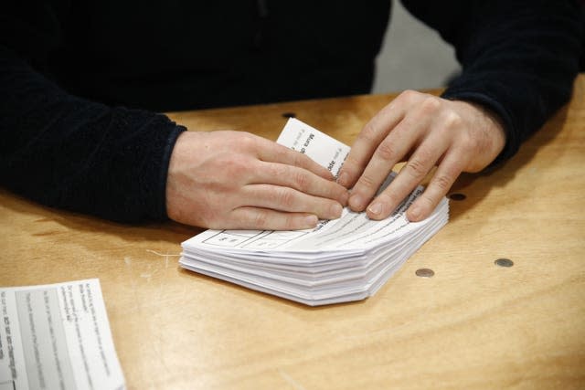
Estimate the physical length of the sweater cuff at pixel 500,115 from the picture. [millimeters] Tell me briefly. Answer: I'd put the sweater cuff at pixel 500,115 at 90 mm.
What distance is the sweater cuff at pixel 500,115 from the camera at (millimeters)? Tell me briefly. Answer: Approximately 956 mm.
